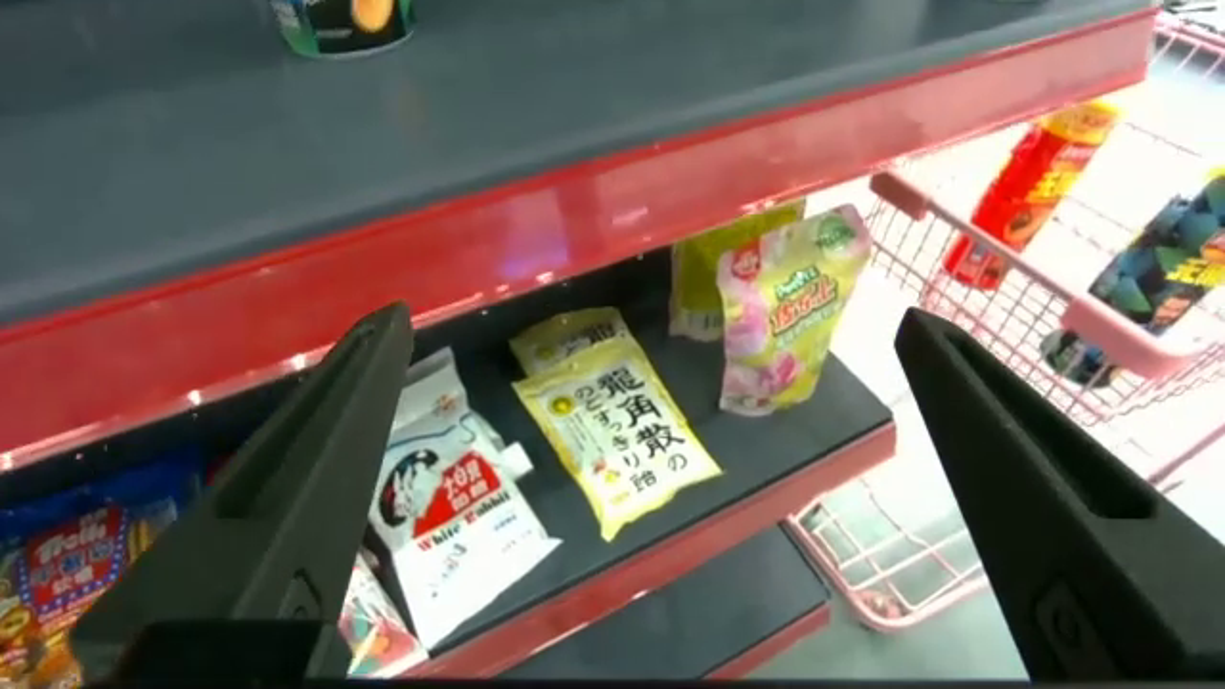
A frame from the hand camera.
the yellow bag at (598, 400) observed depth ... 63.9 cm.
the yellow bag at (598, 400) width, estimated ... 13.1 cm.
